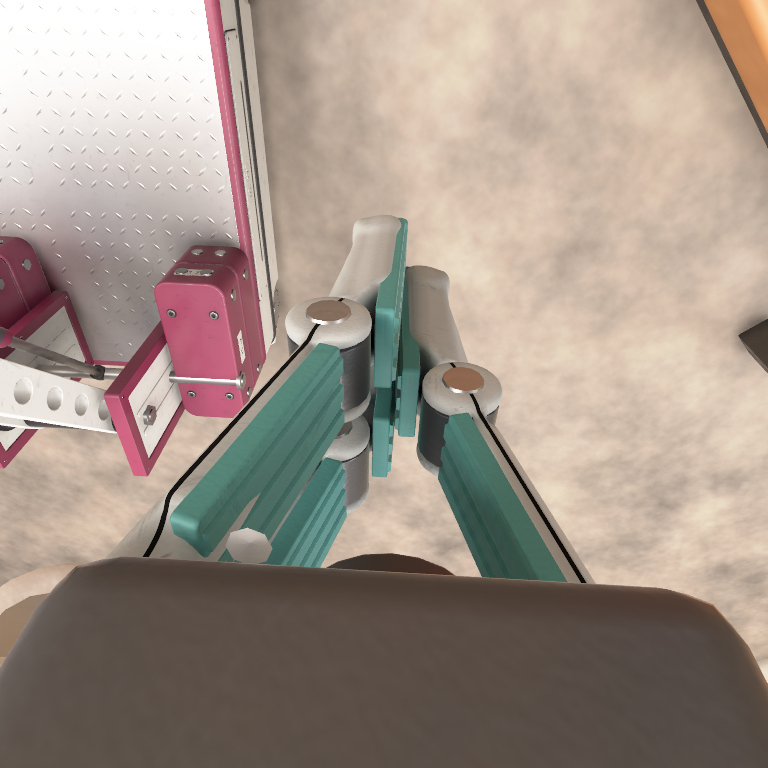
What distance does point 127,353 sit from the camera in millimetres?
1130

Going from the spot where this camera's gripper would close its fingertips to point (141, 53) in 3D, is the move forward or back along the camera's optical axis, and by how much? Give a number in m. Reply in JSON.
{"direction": "forward", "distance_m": 0.657}

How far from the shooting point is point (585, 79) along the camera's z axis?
0.986 metres

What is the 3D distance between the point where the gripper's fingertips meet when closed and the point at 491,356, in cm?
127.5

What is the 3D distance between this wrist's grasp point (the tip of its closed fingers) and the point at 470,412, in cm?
4.6

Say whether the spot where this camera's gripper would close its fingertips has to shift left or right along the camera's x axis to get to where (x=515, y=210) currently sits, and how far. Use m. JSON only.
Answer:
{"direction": "right", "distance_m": 0.284}

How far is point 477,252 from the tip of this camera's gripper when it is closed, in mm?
1129

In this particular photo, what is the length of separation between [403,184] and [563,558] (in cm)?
114.4

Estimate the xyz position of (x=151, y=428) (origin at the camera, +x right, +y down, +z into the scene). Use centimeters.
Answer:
(-40.3, 7.7, 90.3)

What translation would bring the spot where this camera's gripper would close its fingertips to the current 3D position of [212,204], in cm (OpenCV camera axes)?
(-30.8, -30.3, 79.1)

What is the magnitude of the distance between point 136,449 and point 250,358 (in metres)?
0.276

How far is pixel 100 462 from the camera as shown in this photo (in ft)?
5.570

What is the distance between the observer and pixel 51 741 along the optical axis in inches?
0.70

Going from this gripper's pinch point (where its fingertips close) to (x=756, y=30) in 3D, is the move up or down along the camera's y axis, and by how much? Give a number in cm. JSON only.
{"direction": "up", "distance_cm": 19.0}

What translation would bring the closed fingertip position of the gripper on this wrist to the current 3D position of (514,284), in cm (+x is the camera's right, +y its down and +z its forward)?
(30.8, -22.3, 111.5)

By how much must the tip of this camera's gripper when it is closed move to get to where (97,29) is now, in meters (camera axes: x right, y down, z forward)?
(-0.429, -0.511, 0.641)

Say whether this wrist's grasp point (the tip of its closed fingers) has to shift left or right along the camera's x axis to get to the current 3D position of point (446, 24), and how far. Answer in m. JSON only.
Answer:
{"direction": "right", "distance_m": 0.110}

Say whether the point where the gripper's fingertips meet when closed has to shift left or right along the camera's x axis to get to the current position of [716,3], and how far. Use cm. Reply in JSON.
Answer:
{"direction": "right", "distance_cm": 20.1}

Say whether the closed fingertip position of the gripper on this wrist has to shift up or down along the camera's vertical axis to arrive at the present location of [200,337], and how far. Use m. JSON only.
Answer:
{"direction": "up", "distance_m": 0.066}

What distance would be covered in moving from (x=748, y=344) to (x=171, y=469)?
1678 mm
